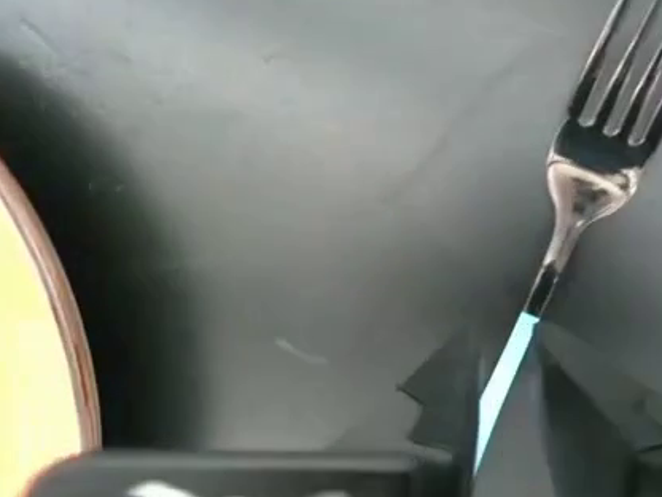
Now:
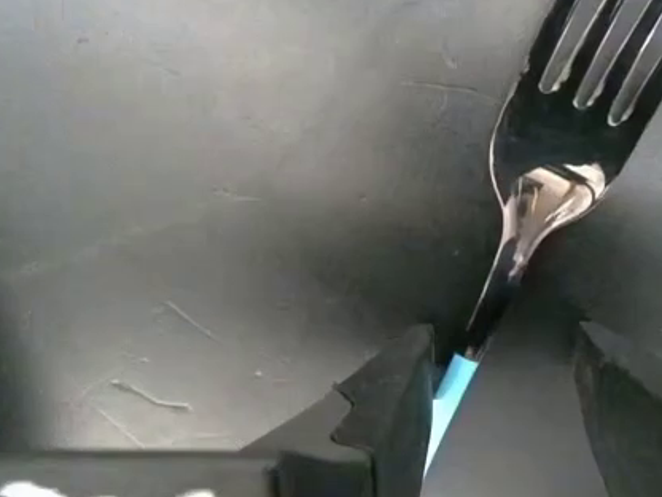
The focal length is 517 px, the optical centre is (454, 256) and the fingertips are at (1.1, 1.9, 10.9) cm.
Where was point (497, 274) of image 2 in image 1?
[552, 253]
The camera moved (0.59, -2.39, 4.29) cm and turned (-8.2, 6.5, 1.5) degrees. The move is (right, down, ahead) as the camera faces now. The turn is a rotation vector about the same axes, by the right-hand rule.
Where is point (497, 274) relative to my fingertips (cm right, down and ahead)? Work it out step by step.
Match in image 1: (552, 253)
Lens distortion: small
With the camera's turn undone = (552, 253) rotated by (8.2, -6.5, -1.5) degrees = (492, 177)
Disparity in y = 177 − 274 = -97 px
Pixels from centre = 177 − 256 = -79 px
Depth = (focal length × move down − pixels from centre × move ahead) ÷ disparity = (517 × (-2.39) − (-79) × 4.29) ÷ (-97) = (-1235.63 − (-338.91)) ÷ (-97) = -896.72 ÷ (-97) = 9.2 cm
Right of the camera = (x − centre x) × depth ÷ focal length = (497 − 454) × 9.2 ÷ 517 = 0.8 cm
Down from the camera = (y − centre y) × depth ÷ focal length = (274 − 256) × 9.2 ÷ 517 = 0.3 cm
From the fingertips = (right, down, depth) − fingertips = (0.8, 0.3, 9.2) − (1.1, 1.9, 10.9) = (-0.3, -1.6, -1.7) cm
Between the fingers? no
